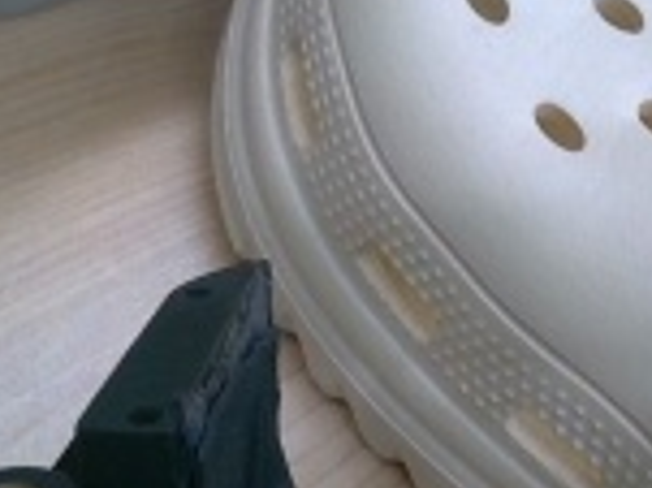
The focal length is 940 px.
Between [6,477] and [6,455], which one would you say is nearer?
[6,477]

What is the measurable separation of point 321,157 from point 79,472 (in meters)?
0.091

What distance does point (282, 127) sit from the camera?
0.541ft

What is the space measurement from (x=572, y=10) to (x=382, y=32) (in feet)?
0.103

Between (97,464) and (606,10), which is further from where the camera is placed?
(606,10)

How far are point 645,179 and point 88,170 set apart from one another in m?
0.106

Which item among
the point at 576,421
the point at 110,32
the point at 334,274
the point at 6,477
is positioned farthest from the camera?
the point at 110,32

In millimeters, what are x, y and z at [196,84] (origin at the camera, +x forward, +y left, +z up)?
(202, 26, 33)

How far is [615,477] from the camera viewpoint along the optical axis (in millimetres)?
135

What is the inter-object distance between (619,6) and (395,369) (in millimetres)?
73

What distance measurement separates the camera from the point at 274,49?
0.551 ft

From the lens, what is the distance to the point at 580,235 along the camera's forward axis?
136mm

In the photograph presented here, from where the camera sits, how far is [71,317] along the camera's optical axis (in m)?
0.176

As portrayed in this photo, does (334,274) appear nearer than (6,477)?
No

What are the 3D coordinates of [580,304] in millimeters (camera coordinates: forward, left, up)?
(134, -37, -9)

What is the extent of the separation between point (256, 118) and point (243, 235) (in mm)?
22

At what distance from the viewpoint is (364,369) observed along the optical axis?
162 mm

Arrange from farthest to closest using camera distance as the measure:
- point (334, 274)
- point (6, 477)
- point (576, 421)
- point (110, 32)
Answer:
point (110, 32) > point (334, 274) > point (576, 421) > point (6, 477)

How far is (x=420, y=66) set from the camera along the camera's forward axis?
14.6cm

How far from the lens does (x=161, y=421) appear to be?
7.3 centimetres

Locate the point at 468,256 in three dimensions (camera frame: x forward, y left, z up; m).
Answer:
(0.142, -0.022, -0.002)

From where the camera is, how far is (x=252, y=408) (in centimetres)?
9.1

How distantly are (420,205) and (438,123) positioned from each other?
1.3 cm
